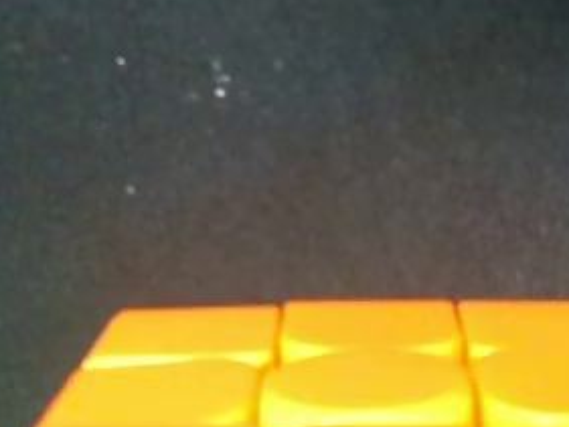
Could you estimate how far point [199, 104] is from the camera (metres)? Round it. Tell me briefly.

Around 0.13 m.

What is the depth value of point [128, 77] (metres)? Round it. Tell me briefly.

Somewhere near 0.13 m.

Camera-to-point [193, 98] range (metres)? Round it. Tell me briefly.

Depth: 0.13 m.

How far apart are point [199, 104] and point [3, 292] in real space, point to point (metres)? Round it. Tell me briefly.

Best guess: 0.03 m.

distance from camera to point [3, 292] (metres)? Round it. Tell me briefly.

Looks like 0.14 m.

